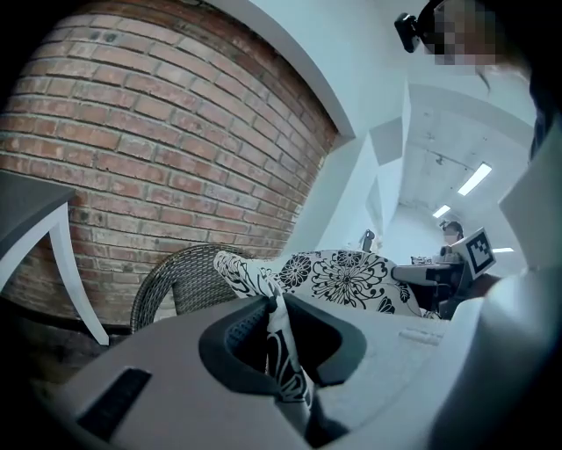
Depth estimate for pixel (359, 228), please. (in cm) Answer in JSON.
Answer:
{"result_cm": 200.1}
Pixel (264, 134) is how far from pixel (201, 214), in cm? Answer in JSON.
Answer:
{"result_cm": 38.6}
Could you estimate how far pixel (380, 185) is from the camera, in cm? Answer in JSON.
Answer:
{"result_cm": 121.2}
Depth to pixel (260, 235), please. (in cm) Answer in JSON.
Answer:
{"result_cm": 67.5}
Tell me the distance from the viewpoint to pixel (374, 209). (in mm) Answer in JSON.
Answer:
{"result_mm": 1982}
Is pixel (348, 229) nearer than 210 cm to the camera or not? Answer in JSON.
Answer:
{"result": true}
